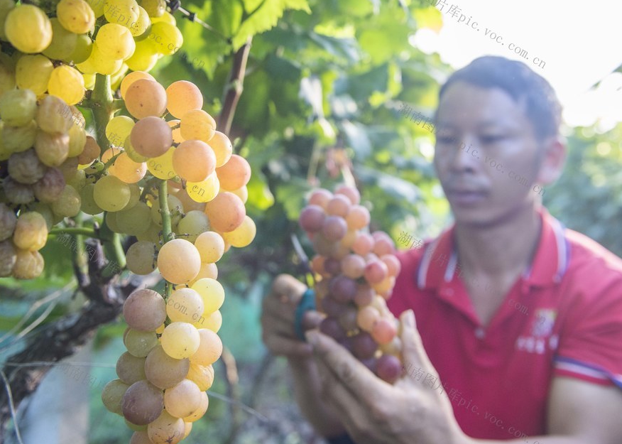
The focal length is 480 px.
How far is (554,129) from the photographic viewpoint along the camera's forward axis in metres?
1.42

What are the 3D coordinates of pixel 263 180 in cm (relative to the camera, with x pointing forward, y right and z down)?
(111, -11, -10)

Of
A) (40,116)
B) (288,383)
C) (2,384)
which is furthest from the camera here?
(288,383)

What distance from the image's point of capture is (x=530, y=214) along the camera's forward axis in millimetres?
1466

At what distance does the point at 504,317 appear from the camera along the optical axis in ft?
4.37

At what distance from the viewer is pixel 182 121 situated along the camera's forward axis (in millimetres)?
385

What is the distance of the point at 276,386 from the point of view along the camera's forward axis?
13.1 ft

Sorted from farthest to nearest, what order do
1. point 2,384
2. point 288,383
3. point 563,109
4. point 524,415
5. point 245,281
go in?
point 288,383 > point 245,281 > point 563,109 > point 524,415 > point 2,384

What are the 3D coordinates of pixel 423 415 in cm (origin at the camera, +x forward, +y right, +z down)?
(79, 18, 31)

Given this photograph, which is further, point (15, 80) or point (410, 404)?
point (410, 404)

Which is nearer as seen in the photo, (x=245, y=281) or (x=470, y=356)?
(x=470, y=356)

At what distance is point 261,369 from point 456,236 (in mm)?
1308

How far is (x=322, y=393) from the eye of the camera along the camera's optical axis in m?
0.94

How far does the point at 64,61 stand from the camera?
0.36m

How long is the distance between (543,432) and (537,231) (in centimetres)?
58

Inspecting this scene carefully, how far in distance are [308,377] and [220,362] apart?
40.5 inches

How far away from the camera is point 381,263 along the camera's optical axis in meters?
0.80

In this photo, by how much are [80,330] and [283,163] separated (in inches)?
29.4

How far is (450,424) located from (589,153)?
4790mm

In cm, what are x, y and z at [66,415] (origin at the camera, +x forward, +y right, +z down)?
(99, -49, 39)

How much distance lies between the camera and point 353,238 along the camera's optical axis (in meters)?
0.82

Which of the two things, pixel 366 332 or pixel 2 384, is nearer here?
pixel 2 384

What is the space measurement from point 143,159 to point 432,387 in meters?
0.65
